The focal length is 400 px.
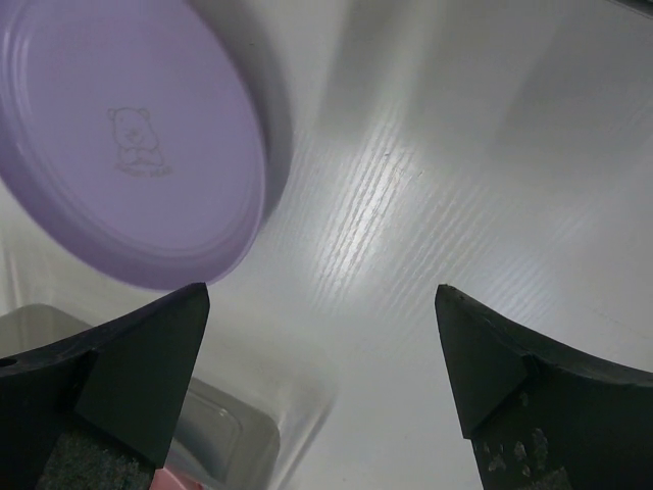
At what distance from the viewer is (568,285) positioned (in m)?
0.216

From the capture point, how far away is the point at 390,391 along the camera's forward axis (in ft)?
0.962

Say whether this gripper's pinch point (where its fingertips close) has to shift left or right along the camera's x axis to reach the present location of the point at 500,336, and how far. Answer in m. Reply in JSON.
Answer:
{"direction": "right", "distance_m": 0.045}

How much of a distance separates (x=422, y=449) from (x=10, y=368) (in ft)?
1.028

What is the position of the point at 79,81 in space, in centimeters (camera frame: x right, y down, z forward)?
(-15.3, -9.6, 23.5)

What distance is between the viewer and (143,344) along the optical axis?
0.331 feet

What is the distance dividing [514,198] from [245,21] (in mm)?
160

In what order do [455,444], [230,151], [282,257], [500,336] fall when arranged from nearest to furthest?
[500,336] < [230,151] < [282,257] < [455,444]

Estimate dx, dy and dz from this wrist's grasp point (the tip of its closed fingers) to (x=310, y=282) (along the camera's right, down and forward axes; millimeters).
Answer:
(-10, 7, 114)

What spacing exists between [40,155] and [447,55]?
273mm

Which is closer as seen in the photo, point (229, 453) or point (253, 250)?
point (253, 250)

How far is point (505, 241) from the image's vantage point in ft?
0.700

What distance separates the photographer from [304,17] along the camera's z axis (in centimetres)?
18.6

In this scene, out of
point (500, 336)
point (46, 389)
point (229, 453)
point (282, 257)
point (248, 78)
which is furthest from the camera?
point (229, 453)

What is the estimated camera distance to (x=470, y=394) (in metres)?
0.111

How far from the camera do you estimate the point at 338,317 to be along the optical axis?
0.271m

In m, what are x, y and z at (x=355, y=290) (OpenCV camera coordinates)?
(0.013, 0.031, 0.256)

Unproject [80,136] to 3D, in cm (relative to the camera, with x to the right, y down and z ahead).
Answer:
(-16.5, -6.8, 25.6)

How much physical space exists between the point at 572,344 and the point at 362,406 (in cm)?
15.7

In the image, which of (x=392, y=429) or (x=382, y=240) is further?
(x=392, y=429)

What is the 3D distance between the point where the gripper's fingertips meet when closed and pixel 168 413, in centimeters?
6.2

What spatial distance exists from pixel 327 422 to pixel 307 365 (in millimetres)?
66

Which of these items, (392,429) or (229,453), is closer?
(392,429)

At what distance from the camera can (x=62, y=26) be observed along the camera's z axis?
0.722 ft

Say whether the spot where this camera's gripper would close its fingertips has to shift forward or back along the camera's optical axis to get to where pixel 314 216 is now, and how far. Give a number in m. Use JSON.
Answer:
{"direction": "forward", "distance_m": 0.089}

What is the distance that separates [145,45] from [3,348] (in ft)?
1.043

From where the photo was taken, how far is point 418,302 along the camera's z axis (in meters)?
0.247
